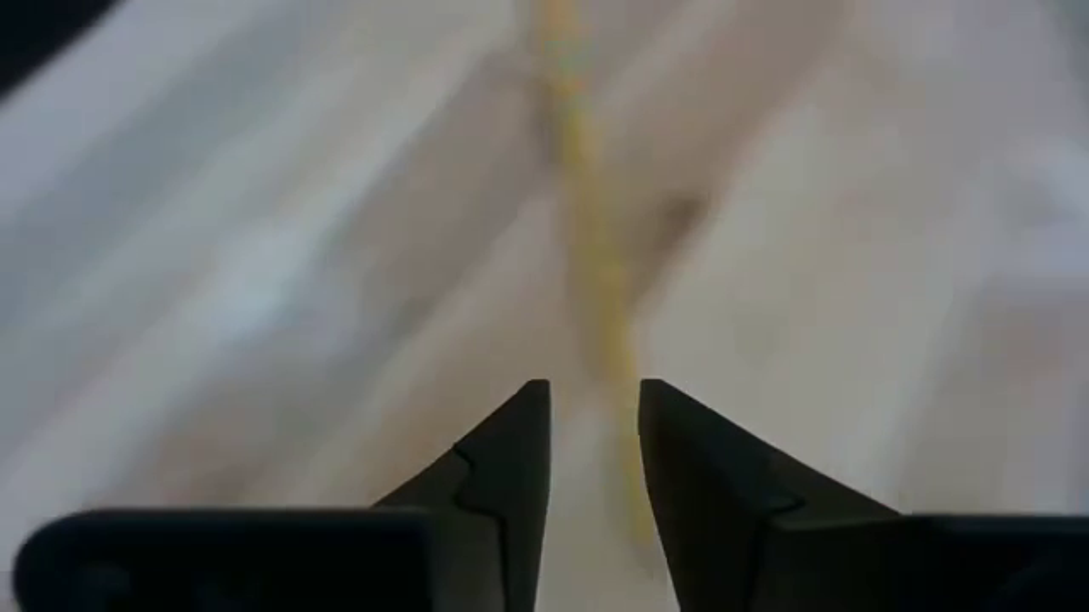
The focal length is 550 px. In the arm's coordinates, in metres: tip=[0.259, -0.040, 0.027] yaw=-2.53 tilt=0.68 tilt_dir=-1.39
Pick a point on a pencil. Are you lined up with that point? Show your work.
Pencil: at (587, 223)
Where the gripper would land if it went straight down: (542, 420)
Gap right in the picture ~ 0.014 m
Gap up in the picture ~ 0.056 m
Picture right, in the arm's axes = (cos(yaw), sin(yaw)) = (cos(-2.53), sin(-2.53)) = (-0.819, -0.574)
Picture up, in the arm's axes = (-sin(yaw), cos(yaw)) = (0.574, -0.819)
Move = gap right * picture right + gap up * picture up = 0.014 * (-0.819, -0.574) + 0.056 * (0.574, -0.819) = (0.021, -0.054) m
Goal = tip + move = (0.259, -0.040) + (0.021, -0.054) = (0.280, -0.094) m
Length of the move = sqrt(0.021**2 + (-0.054)**2) = 0.058 m
Lined up (within 0.02 m)? 0.058 >= 0.02, so no
